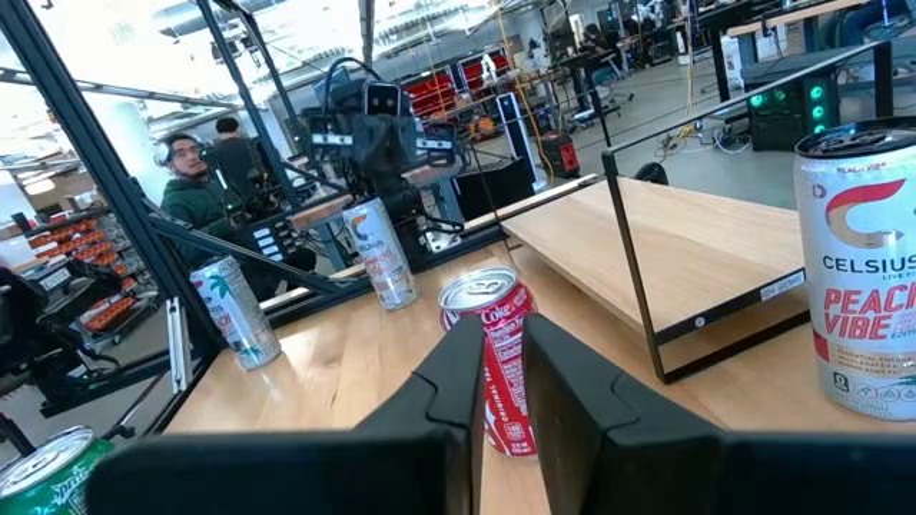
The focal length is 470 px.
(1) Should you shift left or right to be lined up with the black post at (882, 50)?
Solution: right
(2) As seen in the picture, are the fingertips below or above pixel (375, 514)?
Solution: above
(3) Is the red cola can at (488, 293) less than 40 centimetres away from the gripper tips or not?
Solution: yes
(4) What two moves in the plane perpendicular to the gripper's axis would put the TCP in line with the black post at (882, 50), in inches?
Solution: right: 10.5, up: 3.0
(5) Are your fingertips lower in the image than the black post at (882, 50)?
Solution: yes
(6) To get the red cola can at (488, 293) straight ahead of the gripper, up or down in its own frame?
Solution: down
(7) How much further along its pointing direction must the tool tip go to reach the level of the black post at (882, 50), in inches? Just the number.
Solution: 9.3
